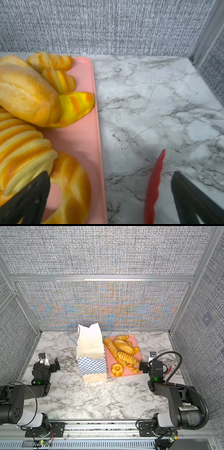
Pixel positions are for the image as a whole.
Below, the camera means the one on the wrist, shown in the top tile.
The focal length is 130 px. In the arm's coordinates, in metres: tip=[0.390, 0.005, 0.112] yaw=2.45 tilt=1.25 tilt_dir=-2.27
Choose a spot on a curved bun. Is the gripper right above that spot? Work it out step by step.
Curved bun: at (72, 184)
Spot straight below the gripper: (108, 204)
Offset right in the image ≈ -0.042 m
Offset up in the image ≈ 0.013 m
Image right, in the arm's axes = (cos(yaw), sin(yaw)) = (cos(2.45), sin(2.45)) = (-0.770, 0.638)
Image up, in the arm's axes = (-sin(yaw), cos(yaw)) = (-0.638, -0.770)
Move = offset right × image right + offset up × image up = -0.042 × (-0.770, 0.638) + 0.013 × (-0.638, -0.770) = (0.024, -0.037) m
Goal = tip + move = (0.390, 0.005) + (0.024, -0.037) = (0.414, -0.032) m
Distance to move = √(0.024² + (-0.037)²) = 0.044 m
Lined up (within 0.02 m)? 0.044 ≥ 0.02, so no
